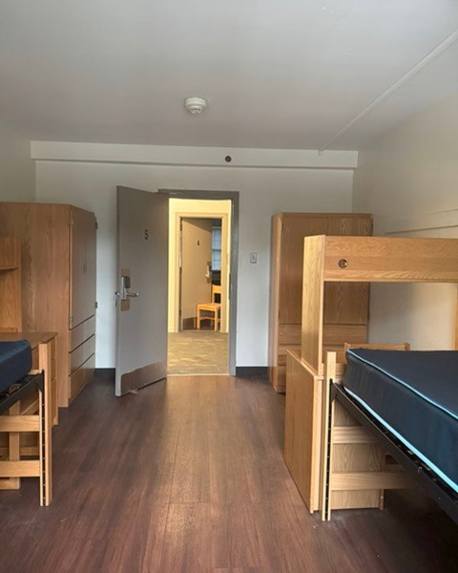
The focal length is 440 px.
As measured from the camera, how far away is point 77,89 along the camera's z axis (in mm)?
2957

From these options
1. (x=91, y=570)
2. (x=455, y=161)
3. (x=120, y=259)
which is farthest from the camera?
(x=120, y=259)

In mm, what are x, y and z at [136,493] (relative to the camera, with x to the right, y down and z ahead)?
(-506, 1136, 2436)

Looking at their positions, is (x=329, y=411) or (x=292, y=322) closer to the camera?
(x=329, y=411)

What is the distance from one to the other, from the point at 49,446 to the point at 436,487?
189cm

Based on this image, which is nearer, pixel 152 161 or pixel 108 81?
pixel 108 81

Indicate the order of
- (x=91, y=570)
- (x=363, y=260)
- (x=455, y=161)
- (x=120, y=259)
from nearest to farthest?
(x=91, y=570)
(x=363, y=260)
(x=455, y=161)
(x=120, y=259)

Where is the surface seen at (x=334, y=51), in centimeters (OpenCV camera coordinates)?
(56, -125, 236)

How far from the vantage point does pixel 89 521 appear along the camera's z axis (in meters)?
2.17

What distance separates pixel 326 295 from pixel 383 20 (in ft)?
8.23

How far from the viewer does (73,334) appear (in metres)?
3.79

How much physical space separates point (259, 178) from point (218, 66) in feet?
7.18

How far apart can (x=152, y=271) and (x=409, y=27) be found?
9.88ft

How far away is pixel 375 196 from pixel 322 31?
7.29 feet

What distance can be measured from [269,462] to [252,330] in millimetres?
2104

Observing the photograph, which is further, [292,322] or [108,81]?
[292,322]

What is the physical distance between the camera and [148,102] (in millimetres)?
3178

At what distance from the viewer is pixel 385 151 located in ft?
12.7

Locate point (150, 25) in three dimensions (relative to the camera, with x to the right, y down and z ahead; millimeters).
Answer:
(-375, -1243, 2109)

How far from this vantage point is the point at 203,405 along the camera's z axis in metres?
3.88

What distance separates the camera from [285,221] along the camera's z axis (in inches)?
165

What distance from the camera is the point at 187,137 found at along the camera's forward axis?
4125 mm

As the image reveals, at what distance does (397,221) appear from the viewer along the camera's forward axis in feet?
12.0
